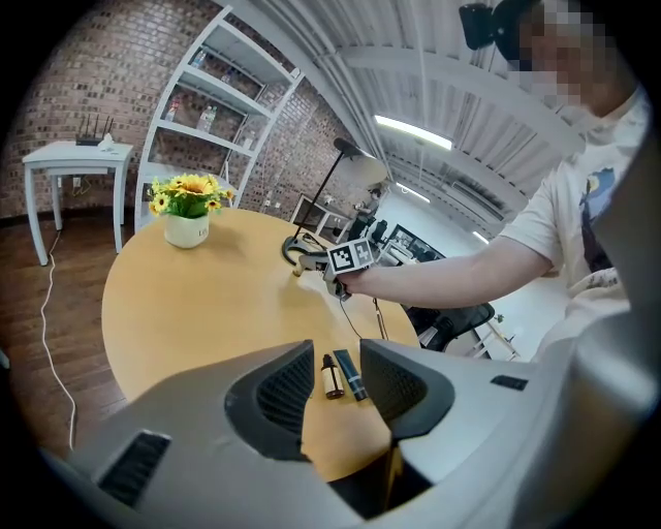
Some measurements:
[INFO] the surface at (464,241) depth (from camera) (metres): 4.26
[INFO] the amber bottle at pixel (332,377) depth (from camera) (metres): 0.23
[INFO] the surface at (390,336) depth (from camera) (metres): 0.47
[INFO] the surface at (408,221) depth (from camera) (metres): 5.05
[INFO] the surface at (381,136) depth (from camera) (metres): 3.28
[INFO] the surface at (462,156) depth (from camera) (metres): 2.01
